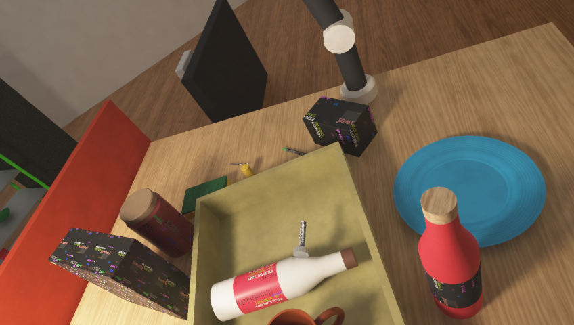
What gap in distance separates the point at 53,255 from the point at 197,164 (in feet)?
1.26

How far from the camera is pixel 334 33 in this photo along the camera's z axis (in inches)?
26.27

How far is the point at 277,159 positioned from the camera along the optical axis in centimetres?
79.0

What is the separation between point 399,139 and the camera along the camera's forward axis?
684mm

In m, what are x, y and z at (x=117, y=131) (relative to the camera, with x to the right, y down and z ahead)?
(-0.463, -0.086, 0.968)

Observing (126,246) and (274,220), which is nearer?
(126,246)

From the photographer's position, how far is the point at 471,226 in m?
0.52

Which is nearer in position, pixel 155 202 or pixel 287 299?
pixel 287 299

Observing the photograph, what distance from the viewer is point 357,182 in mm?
661

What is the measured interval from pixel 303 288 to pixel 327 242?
10.2 centimetres

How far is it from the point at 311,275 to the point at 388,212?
0.17 metres

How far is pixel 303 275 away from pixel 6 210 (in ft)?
6.76

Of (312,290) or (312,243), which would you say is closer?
(312,290)

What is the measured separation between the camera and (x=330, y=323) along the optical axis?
0.51m

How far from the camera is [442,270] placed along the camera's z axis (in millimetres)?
363

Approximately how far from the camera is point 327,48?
0.69m

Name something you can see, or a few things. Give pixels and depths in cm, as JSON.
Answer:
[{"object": "bottle", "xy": [276, 283], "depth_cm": 52.7}, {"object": "plate", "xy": [479, 185], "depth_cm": 55.5}, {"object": "box", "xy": [341, 124], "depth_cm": 66.3}, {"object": "jar", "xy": [158, 222], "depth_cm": 64.7}]

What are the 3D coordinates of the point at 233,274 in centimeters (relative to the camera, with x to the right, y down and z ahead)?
(-9.6, 20.1, 63.8)
